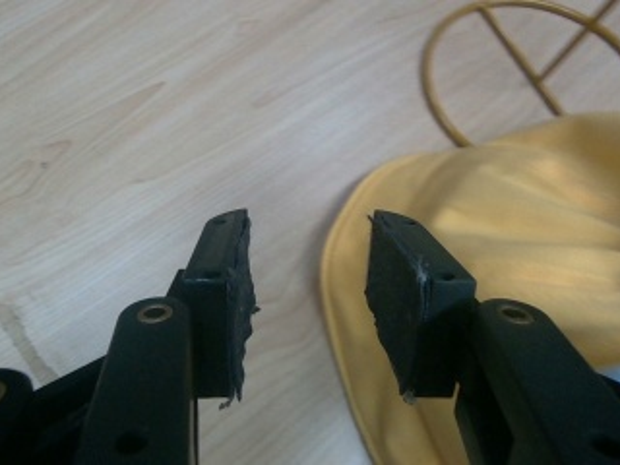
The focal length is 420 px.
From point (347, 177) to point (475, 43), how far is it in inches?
5.98

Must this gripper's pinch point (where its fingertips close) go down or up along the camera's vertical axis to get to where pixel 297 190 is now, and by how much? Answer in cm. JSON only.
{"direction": "up", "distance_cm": 2.8}

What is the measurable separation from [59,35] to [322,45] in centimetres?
18.8

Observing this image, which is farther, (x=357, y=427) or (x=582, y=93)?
(x=582, y=93)

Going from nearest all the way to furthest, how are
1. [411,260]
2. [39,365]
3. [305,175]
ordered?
1. [411,260]
2. [39,365]
3. [305,175]

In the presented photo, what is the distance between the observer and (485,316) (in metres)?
0.072

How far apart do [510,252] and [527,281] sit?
0.040 feet

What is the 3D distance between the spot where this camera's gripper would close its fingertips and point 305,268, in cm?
13.2

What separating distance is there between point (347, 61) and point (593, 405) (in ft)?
0.935

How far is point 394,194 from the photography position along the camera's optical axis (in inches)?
9.27

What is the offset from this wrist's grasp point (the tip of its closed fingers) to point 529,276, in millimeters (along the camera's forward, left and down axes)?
(41, -77, 13)

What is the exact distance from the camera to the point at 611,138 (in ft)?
0.576

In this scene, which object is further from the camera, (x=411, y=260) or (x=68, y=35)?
(x=68, y=35)

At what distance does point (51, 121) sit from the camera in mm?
258

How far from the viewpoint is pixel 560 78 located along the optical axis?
31.5 centimetres

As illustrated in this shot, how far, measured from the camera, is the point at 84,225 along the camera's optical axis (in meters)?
0.236

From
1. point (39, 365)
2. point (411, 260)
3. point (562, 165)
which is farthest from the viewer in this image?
point (39, 365)

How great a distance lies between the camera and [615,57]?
0.328 meters

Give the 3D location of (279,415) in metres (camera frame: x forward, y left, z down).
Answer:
(0.212, 0.016, 0.093)

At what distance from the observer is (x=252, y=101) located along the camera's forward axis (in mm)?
280

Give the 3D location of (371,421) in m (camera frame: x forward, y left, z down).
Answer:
(0.206, -0.029, 0.091)

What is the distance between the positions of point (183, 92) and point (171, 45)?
4.2cm

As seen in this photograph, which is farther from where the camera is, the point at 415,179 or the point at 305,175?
the point at 305,175

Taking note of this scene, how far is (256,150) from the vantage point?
26.7 centimetres

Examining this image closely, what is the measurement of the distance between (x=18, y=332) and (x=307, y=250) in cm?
16.4

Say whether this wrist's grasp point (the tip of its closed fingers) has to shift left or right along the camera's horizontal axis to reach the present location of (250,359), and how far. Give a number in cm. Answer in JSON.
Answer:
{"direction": "left", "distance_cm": 3.1}

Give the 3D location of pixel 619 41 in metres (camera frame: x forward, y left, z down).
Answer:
(0.331, -0.227, -0.141)
